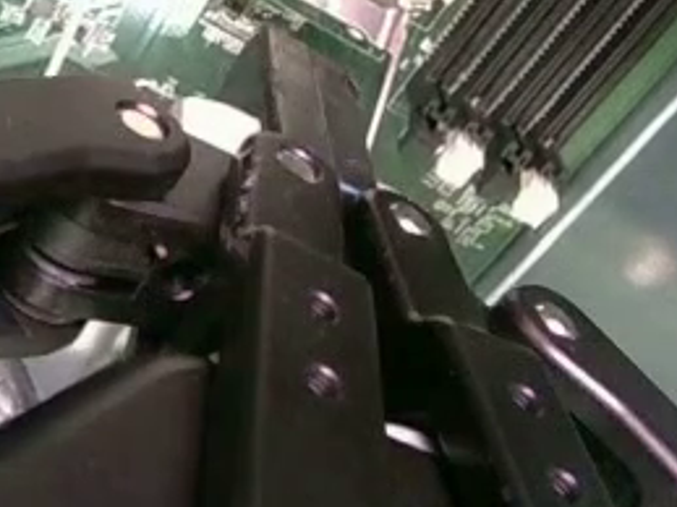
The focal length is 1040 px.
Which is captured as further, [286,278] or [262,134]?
[262,134]

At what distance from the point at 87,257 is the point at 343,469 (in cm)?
4.6

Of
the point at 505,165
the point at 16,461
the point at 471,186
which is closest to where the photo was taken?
the point at 16,461

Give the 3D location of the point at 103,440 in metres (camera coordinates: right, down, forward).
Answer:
(-0.018, 0.014, 0.079)

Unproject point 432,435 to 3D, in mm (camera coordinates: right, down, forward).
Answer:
(9, 17, 104)

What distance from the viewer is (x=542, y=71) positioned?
0.751 feet

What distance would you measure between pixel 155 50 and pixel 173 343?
12.4 cm

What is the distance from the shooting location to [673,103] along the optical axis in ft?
0.76

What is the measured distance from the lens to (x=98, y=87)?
11.7 cm

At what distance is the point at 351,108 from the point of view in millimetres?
164

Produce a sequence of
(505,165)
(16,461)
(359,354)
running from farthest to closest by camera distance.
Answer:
(505,165) → (359,354) → (16,461)

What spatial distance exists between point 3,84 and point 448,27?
135 mm

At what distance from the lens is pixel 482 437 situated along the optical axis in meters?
0.10

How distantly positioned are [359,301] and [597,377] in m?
0.03

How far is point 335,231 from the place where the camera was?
0.12 meters

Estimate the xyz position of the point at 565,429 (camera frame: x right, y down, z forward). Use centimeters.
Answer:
(2.1, 1.6, 10.1)

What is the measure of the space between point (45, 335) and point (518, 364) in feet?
0.16

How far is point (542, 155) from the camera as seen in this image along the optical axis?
0.23m

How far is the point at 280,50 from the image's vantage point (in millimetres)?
163

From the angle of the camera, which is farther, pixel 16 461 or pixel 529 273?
pixel 529 273

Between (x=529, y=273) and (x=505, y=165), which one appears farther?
(x=529, y=273)

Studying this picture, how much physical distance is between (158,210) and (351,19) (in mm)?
116

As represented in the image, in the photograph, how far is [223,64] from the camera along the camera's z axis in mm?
224
